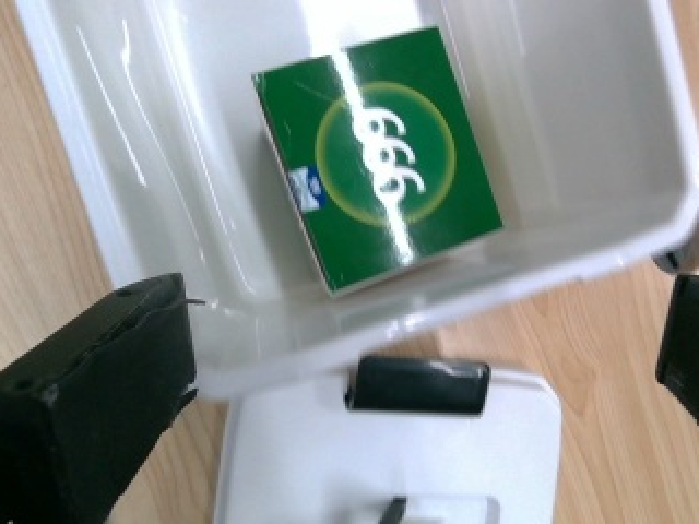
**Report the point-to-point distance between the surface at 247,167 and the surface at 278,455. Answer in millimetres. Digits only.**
144

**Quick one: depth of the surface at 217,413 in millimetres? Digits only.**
252

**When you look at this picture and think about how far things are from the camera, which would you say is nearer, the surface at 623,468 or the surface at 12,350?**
surface at 12,350

